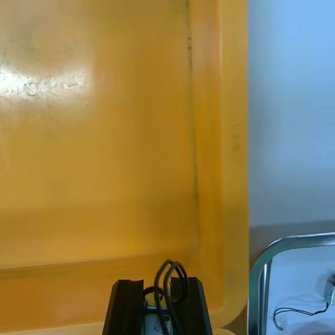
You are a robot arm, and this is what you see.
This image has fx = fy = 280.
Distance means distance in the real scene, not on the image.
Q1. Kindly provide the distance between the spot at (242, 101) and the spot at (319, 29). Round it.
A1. about 5 inches

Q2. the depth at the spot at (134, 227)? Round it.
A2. about 9 inches

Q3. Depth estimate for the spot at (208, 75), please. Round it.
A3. about 7 inches

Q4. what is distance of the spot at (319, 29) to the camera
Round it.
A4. about 8 inches

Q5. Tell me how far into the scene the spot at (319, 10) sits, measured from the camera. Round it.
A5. about 8 inches

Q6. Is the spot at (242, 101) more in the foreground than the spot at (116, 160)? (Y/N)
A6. Y

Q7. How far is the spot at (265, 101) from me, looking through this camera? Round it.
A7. about 9 inches

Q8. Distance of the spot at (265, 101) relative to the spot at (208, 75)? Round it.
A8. about 3 inches

